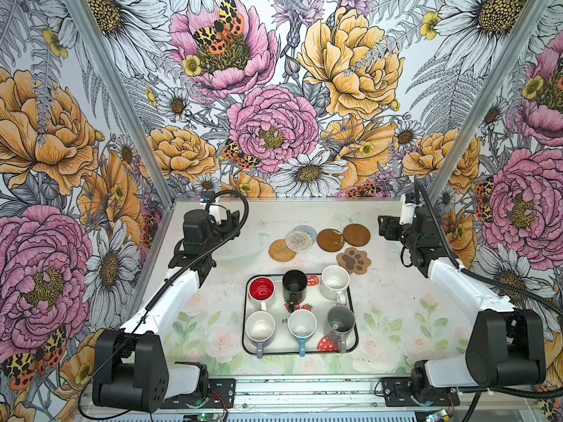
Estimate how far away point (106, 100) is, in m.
0.861
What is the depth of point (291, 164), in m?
1.146
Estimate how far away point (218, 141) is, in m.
1.070
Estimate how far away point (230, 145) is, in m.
1.080
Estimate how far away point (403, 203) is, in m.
0.793
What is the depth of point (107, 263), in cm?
86.0
